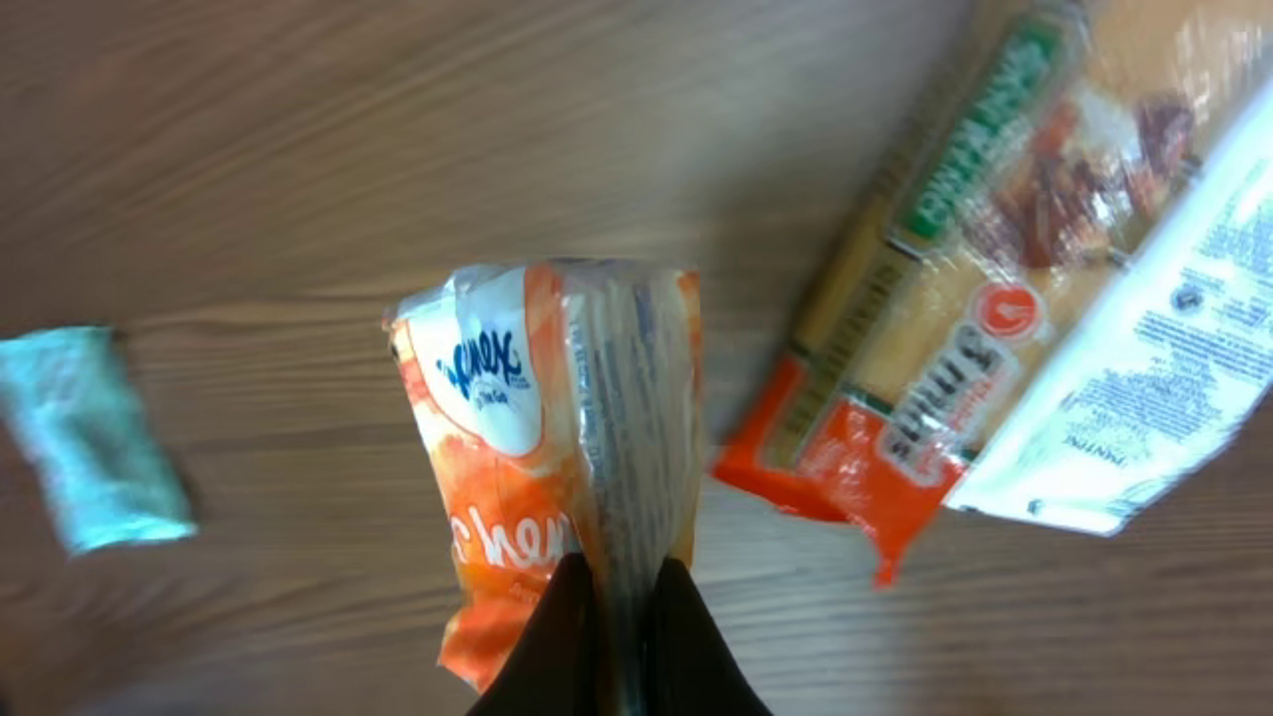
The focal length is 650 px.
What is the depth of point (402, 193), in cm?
28.6
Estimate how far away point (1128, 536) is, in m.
0.256
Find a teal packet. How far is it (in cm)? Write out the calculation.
Pixel: (68, 398)
Edges: (37, 333), (134, 542)
Apparent size = √((134 - 37)² + (542 - 333)²) = 230 px
Actual size ≈ 12.6 cm
Distance from the camera = focal length · actual size / apparent size = 650 · 12.6 / 230 = 35.6 cm
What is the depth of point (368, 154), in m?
0.283
